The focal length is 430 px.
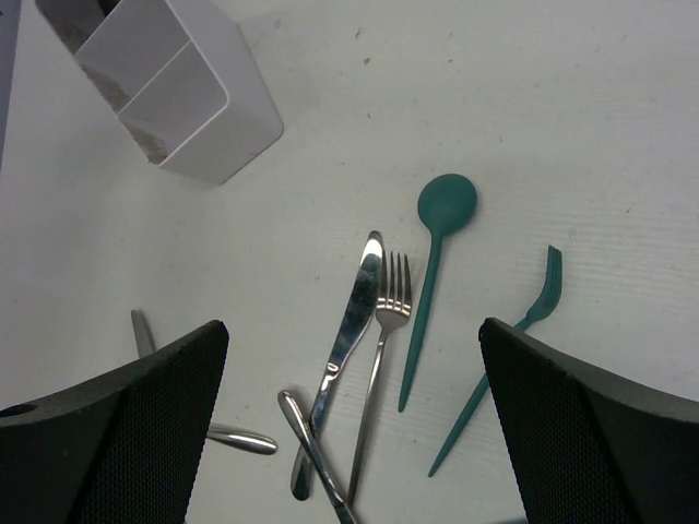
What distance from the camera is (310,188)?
0.364 m

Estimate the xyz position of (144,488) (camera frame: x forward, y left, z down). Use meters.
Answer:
(0.091, 0.046, 0.047)

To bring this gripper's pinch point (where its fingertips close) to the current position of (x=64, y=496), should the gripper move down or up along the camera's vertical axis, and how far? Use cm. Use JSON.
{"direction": "down", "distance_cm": 1.8}

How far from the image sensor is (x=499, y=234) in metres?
0.293

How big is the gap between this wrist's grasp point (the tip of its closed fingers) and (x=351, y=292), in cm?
19.1

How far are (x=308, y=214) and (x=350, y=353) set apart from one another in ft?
0.395

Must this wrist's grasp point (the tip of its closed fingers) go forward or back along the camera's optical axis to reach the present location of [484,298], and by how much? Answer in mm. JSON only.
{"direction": "forward", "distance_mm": 145}

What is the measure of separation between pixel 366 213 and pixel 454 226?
0.243 feet

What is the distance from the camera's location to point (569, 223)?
274mm

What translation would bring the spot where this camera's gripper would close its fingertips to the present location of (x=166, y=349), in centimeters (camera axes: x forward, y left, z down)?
(-3.6, 4.9, 0.4)

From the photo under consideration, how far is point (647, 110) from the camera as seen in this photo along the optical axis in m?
0.259

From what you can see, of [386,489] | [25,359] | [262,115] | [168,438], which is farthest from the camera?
[25,359]

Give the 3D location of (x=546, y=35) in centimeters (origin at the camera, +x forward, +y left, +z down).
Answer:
(28.8, -12.8, -15.8)

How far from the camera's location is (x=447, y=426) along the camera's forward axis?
11.81 inches

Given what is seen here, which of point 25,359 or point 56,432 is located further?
point 25,359

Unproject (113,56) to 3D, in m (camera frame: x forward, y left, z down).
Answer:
(0.347, 0.201, -0.174)

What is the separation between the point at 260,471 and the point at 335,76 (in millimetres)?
342

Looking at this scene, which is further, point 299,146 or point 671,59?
point 299,146

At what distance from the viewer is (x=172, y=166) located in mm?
355

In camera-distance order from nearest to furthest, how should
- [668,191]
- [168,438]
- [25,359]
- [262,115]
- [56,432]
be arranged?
1. [56,432]
2. [168,438]
3. [668,191]
4. [262,115]
5. [25,359]

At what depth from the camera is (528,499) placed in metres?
0.110

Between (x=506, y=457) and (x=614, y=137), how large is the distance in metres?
0.217

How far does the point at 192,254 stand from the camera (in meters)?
0.420

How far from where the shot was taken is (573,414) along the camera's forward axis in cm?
8.6

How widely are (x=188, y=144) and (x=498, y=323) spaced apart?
29.3cm

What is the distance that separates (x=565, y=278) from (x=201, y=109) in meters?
0.319

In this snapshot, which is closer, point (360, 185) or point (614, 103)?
point (614, 103)
